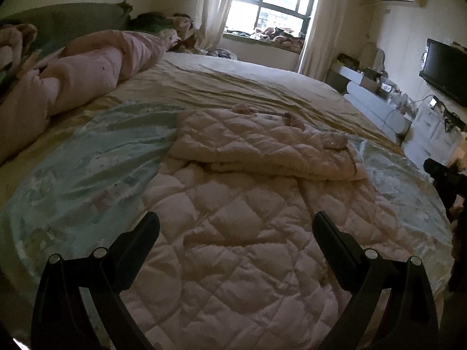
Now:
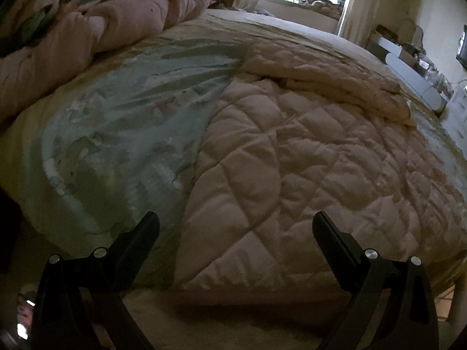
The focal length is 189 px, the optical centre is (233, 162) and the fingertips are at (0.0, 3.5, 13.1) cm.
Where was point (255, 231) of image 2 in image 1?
[160, 325]
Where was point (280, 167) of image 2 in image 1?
[183, 275]
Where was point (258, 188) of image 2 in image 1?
[159, 297]
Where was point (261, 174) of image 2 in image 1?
[162, 286]
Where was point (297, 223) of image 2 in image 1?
[192, 322]
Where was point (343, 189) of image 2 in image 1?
[235, 297]
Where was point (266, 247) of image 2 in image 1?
[169, 337]
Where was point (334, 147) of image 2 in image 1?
[240, 250]
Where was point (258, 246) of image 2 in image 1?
[163, 335]
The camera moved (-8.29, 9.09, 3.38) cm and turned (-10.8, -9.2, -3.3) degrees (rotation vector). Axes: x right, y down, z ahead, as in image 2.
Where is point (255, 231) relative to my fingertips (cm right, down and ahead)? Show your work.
In image 1: (160, 325)
Lens distortion: too large to triangulate
Estimated depth ~ 14.5 cm
Right of the camera ~ 1.7 cm
Down from the camera ~ 5.5 cm
From the fingertips = (right, down, depth) - fingertips = (1.7, 5.5, 14.5) - (0.0, 3.5, 13.1) = (1.7, 2.0, 1.4) cm
Between the fingers? no
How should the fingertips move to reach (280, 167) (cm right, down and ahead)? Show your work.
In image 1: (183, 275)
Lens distortion: too large to triangulate
Estimated depth ~ 18.3 cm
Right of the camera ~ 4.7 cm
Down from the camera ~ 0.4 cm
From the fingertips = (right, down, depth) - fingertips = (4.7, 0.4, 18.3) - (0.0, 3.5, 13.1) = (4.7, -3.1, 5.2) cm
Between the fingers? no
